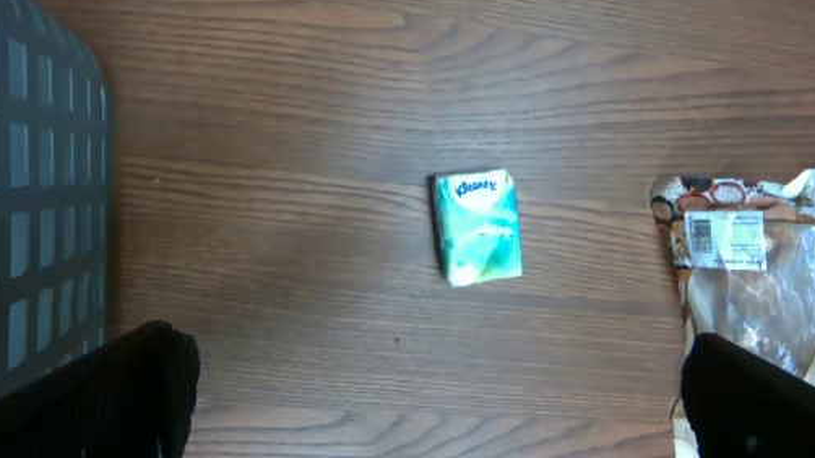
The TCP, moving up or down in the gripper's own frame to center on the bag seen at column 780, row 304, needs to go 197 millimeters down.
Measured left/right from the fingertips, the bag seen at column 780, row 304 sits 263 millimeters right.
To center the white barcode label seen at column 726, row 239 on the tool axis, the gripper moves 220 millimeters right and 152 millimeters down.
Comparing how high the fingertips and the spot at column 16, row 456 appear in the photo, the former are higher.
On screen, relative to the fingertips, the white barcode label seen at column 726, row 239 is higher.
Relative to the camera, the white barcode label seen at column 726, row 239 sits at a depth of 397 millimeters.
